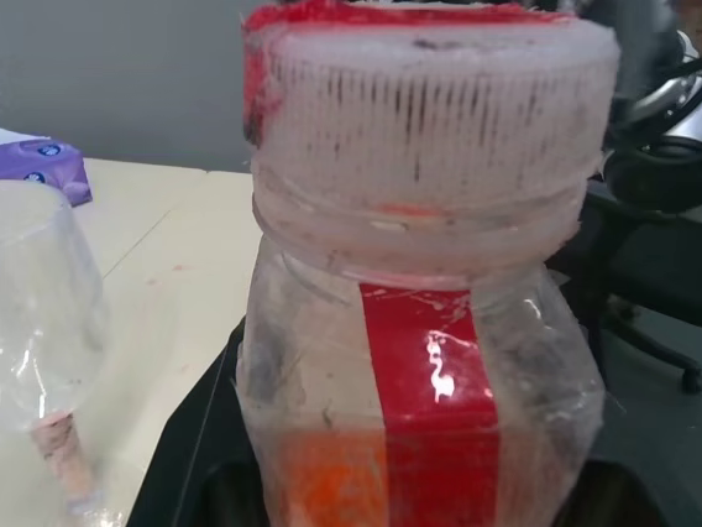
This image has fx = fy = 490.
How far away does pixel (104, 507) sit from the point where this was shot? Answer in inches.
Roughly 10.3 inches.

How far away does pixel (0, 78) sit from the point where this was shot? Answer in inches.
Roughly 30.8 inches.

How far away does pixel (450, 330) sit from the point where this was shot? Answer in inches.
Roughly 2.4 inches.

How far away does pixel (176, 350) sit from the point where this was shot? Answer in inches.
Roughly 14.4 inches.

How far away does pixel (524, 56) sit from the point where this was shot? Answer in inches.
Roughly 2.4 inches.

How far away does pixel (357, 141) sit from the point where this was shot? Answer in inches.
Roughly 2.4 inches.

